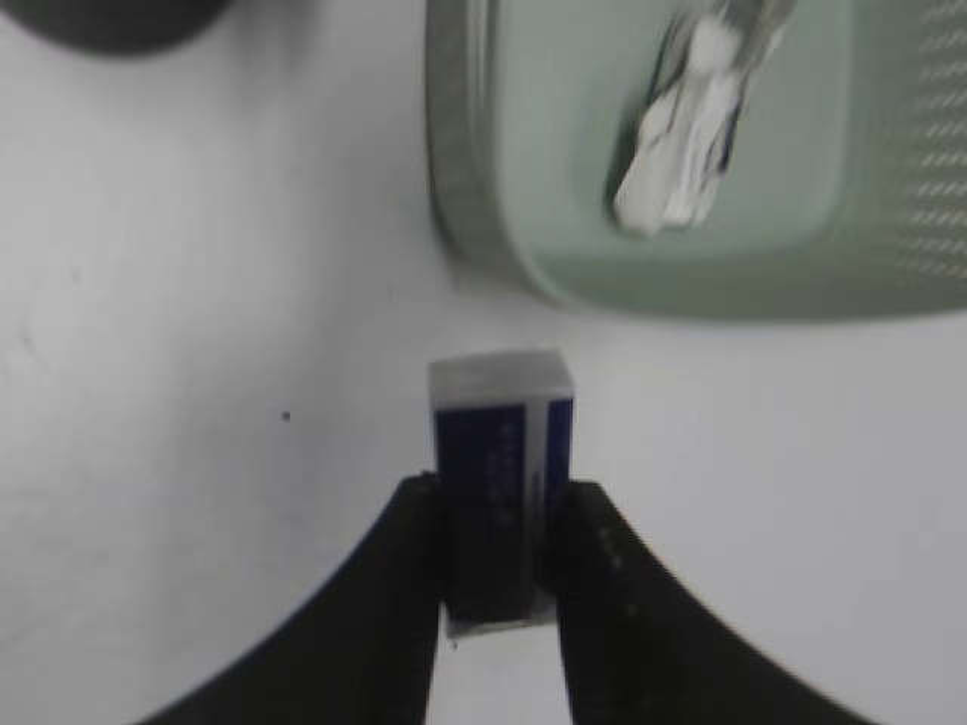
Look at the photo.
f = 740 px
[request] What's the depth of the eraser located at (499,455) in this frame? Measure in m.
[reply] 0.105 meters
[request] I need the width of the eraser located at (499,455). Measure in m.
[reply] 0.017 meters
